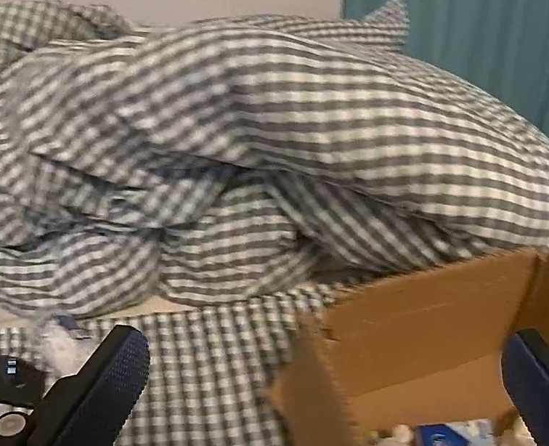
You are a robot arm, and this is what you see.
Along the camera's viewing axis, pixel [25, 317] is 532 millimetres out.
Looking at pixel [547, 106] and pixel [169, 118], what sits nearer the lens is pixel [169, 118].
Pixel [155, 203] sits 475 millimetres from the camera.
